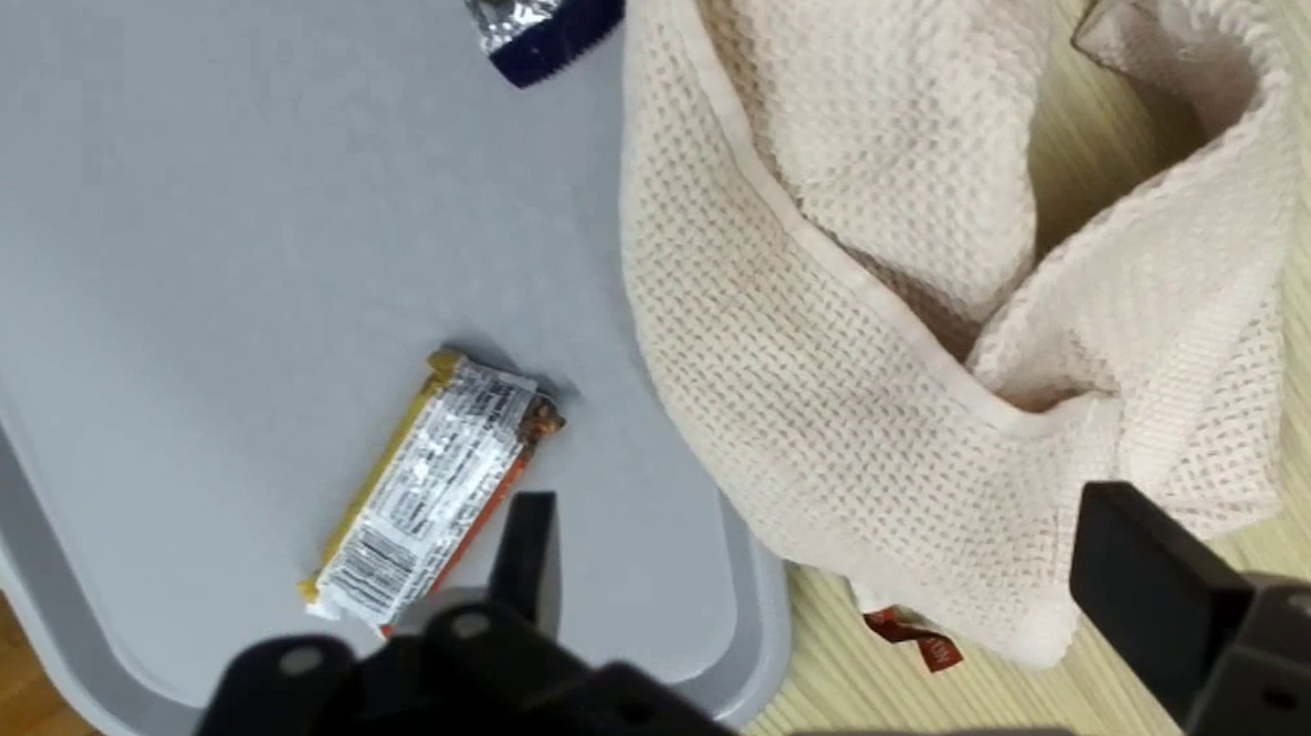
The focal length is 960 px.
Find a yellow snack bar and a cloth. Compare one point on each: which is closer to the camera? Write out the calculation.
Yellow snack bar: at (479, 418), depth ≈ 31.1 cm
Cloth: at (911, 376), depth ≈ 26.3 cm
Compare the depths: 26.3 < 31.1
Closer: cloth
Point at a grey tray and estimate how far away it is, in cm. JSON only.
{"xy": [187, 179], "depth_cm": 31.5}
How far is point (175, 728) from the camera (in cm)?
41.0
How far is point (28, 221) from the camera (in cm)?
32.9
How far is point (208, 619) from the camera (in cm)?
39.4
